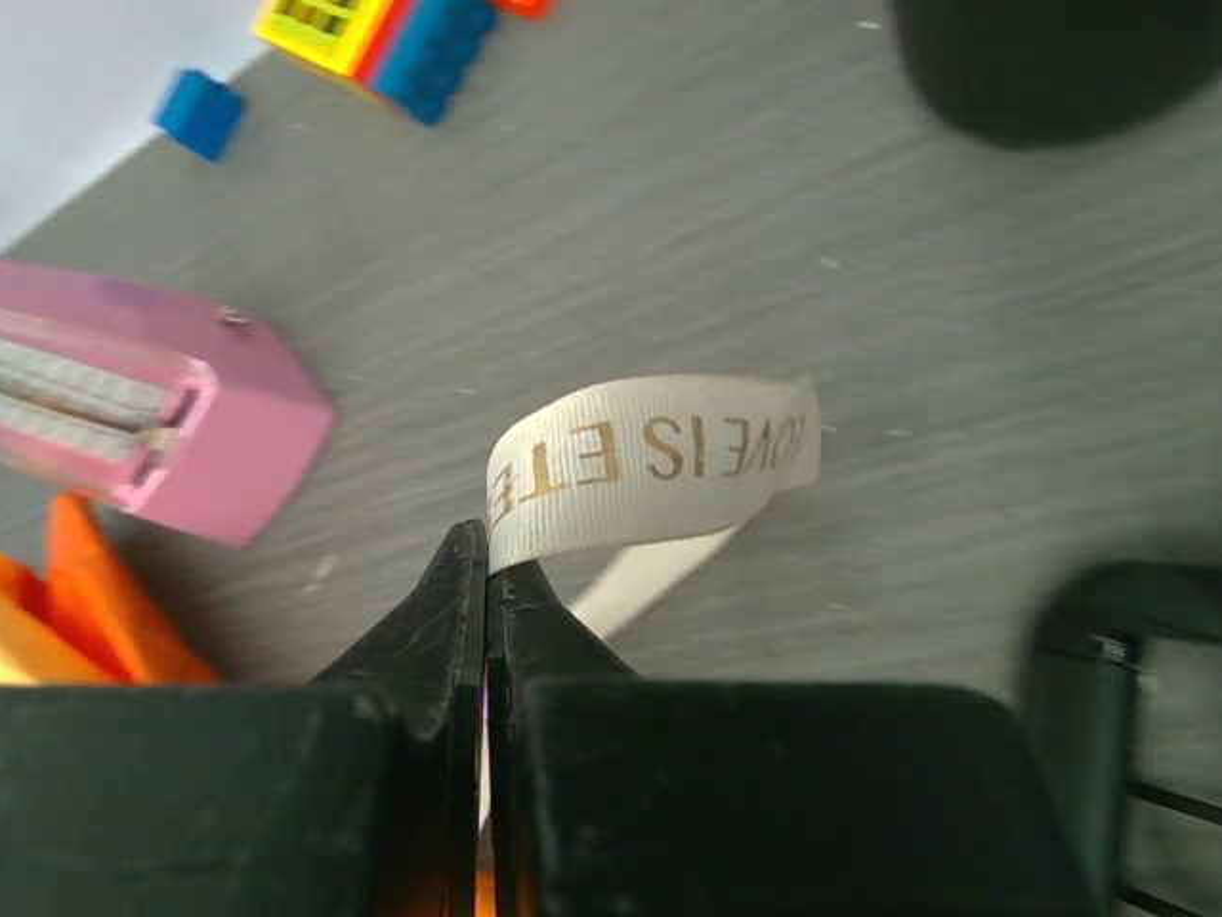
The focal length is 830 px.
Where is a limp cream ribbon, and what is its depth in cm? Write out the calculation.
Pixel: (653, 457)
Edges: (522, 562), (756, 380)
Size in pixels = √((756 - 522)² + (562 - 380)²) = 296 px
Actual size ≈ 4.7 cm
Distance = focal length × actual size / size in pixels = 830 × 4.7 / 296 = 13.2 cm
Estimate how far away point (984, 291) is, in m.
0.252
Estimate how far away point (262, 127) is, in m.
0.492
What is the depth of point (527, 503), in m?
0.124
